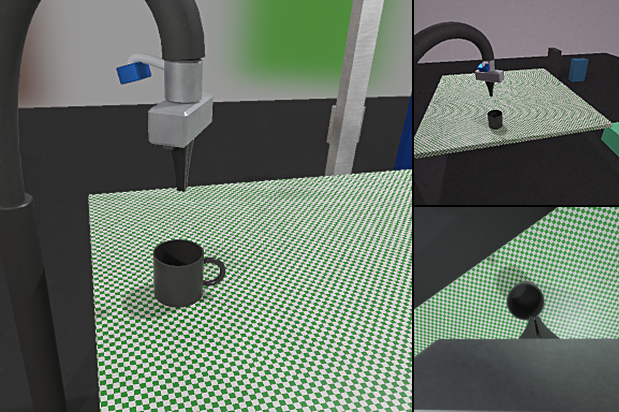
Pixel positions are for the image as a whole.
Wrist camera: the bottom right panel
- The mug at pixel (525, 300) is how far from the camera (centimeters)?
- 34.5 centimeters or so.
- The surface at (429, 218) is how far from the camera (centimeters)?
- 98.9 centimeters or so.
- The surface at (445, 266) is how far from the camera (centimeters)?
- 108.5 centimeters or so.
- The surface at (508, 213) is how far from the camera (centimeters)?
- 93.1 centimeters or so.
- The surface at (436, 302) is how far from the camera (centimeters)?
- 37.3 centimeters or so.
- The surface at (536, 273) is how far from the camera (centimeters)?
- 32.5 centimeters or so.
